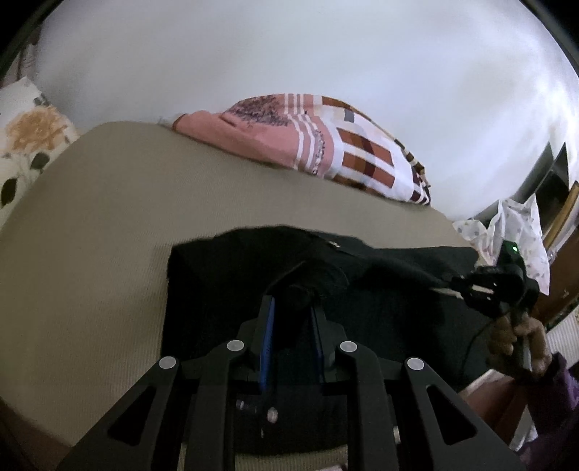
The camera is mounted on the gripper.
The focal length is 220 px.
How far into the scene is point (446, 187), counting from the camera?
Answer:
About 0.760 metres
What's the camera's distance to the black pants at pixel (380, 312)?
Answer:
About 0.184 metres
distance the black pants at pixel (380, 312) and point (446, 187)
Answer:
About 0.881 metres
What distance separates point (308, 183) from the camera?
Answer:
About 0.428 metres
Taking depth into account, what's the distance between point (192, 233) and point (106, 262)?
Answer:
About 0.116 metres
